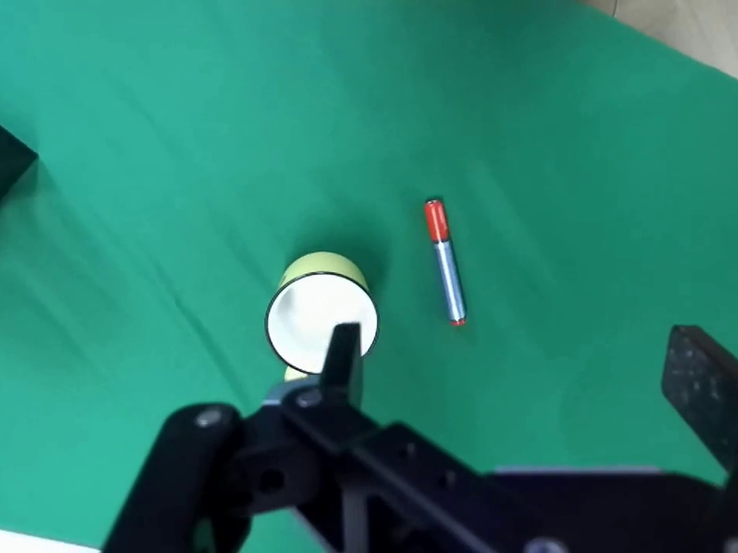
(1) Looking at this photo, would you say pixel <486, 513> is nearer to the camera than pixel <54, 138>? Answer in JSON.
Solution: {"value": true}
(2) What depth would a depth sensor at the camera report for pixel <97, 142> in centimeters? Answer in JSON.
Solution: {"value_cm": 50.4}
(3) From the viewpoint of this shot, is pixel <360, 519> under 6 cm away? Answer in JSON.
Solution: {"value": false}
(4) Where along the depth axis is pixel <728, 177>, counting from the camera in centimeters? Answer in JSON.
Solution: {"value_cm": 55.8}
